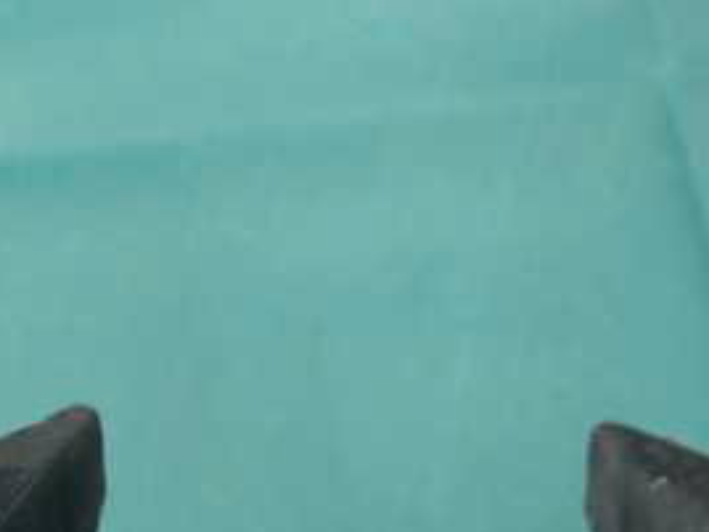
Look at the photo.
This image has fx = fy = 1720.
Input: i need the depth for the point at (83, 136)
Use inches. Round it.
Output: about 15 in
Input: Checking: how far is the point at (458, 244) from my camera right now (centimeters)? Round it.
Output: about 36 cm
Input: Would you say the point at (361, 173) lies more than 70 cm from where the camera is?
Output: no
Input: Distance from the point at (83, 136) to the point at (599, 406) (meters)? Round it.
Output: about 0.13 m
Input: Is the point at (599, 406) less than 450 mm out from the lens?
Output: yes
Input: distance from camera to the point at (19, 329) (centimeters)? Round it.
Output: about 35 cm
